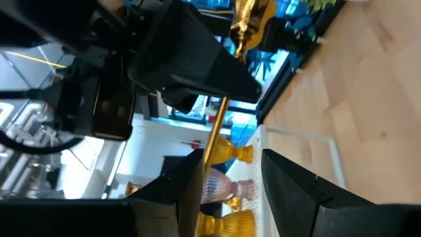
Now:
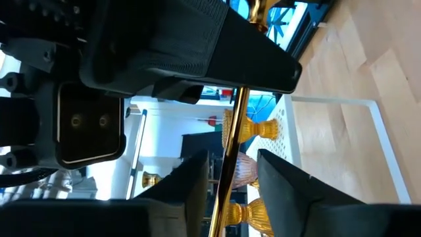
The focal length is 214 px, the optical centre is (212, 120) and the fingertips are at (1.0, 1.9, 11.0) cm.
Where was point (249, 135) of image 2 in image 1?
[228, 157]
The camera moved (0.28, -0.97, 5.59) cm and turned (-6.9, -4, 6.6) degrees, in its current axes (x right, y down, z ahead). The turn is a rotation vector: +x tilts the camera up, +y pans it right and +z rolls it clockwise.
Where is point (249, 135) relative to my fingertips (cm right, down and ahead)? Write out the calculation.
Same point in image 1: (228, 157)
Lens distortion: small
Corrected for the turn = (228, 157) rotated by (6.9, 4, -6.6) degrees = (245, 128)
Shift in y = 128 - 135 = -7 px, too small to triangulate
Estimated depth ≈ 37.3 cm
Right of the camera = (x - centre x) * depth / focal length = (249 - 212) * 37.3 / 214 = 6.4 cm
Down from the camera = (y - centre y) * depth / focal length = (135 - 120) * 37.3 / 214 = 2.6 cm
From the fingertips = (right, down, depth) - fingertips = (6.4, 2.6, 37.3) - (1.0, 1.9, 11.0) = (5.4, 0.7, 26.3) cm
If I closed now, would that point be between the fingertips? no
